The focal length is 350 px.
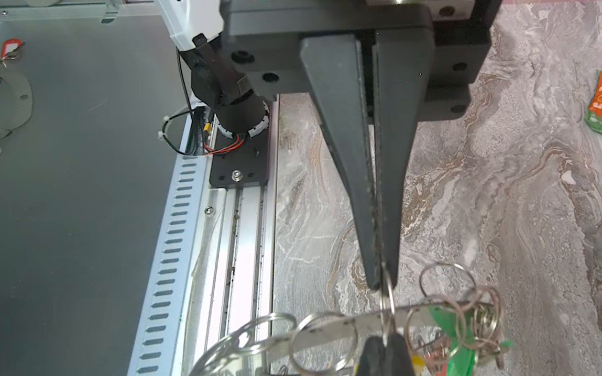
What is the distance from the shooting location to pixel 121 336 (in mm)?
415

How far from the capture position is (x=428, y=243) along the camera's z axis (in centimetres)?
40.2

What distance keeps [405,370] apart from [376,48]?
87mm

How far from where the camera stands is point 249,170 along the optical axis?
0.483 meters

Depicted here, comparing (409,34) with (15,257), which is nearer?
(409,34)

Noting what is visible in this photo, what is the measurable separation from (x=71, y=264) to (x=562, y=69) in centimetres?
72.5

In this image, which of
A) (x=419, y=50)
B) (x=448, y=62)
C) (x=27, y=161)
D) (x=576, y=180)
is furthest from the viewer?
(x=27, y=161)

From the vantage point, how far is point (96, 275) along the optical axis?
45.2 centimetres

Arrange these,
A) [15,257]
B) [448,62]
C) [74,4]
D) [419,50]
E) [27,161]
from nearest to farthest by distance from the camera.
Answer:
[419,50], [448,62], [15,257], [27,161], [74,4]

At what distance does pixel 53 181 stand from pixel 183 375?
0.964 ft

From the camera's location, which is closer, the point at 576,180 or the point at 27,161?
the point at 576,180

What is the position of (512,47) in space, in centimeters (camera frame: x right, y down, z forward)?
(36.9, -23.1, 54.0)

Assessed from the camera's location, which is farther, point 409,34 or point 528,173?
point 528,173

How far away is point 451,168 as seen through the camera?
44.5 cm

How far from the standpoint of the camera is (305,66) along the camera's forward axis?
11.6 cm

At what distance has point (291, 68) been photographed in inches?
5.43

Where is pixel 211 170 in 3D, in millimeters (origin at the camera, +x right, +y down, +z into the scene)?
(-107, -23, 491)

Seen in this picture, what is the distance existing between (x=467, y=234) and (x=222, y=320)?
11.16 inches

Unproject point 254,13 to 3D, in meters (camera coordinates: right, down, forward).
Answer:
(-0.015, -0.055, 0.120)

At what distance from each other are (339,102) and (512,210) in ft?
1.271

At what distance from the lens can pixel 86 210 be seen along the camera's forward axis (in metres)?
0.497

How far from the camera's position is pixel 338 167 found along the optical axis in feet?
0.390

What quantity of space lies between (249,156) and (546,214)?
0.390 meters
